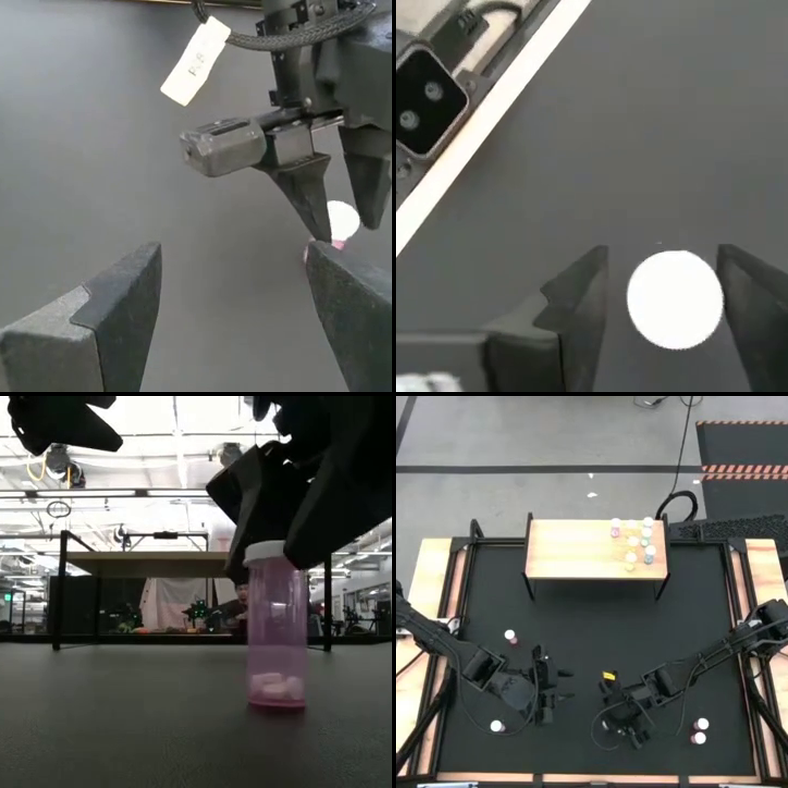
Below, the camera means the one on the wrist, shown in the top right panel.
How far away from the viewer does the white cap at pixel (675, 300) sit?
About 9.8 centimeters from the camera.
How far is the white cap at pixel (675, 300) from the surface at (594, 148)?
About 10.6 centimeters, straight-line.
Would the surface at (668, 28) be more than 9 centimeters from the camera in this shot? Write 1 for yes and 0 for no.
1
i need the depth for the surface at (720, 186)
About 16.8 centimeters from the camera.
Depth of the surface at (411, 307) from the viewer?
Estimated at 17.1 centimeters.
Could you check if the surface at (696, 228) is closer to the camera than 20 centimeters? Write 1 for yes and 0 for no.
1
